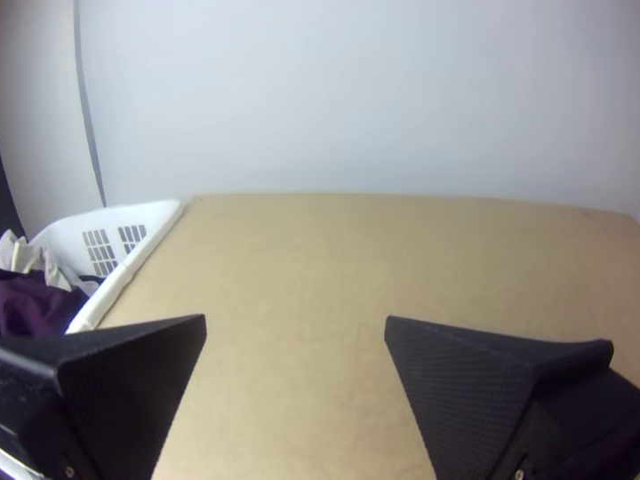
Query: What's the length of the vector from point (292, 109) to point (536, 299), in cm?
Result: around 56.4 cm
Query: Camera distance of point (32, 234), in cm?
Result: around 83.3 cm
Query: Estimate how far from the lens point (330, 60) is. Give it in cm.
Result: around 55.2 cm
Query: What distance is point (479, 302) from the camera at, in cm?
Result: around 30.8 cm
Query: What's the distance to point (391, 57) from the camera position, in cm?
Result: around 53.9 cm
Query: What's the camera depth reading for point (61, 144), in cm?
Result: around 65.4 cm
